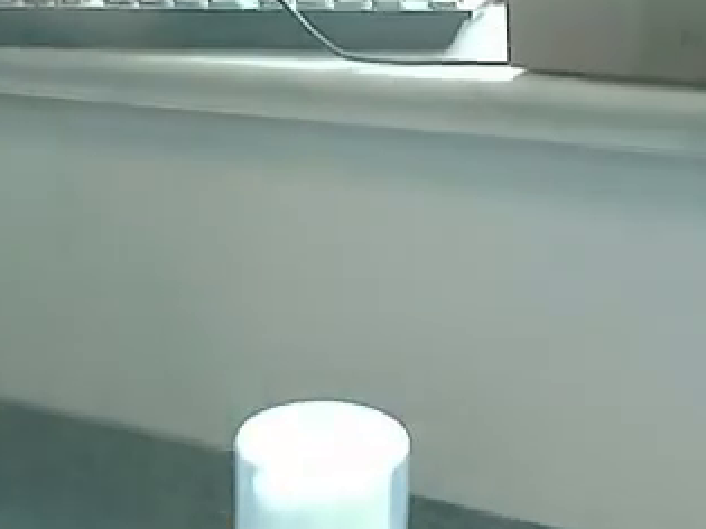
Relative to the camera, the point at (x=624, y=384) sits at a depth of 52.4 centimeters.
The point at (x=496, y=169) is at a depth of 50.6 centimeters.
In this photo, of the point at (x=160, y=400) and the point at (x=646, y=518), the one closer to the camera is the point at (x=646, y=518).
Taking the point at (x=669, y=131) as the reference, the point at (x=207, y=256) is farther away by 18.5 centimeters.
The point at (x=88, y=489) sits 63.8 centimeters from the camera.
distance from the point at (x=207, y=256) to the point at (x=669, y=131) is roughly 29.2 centimeters
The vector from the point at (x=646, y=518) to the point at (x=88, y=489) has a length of 34.4 centimeters.
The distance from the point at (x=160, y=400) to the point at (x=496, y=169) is 30.5 centimeters.
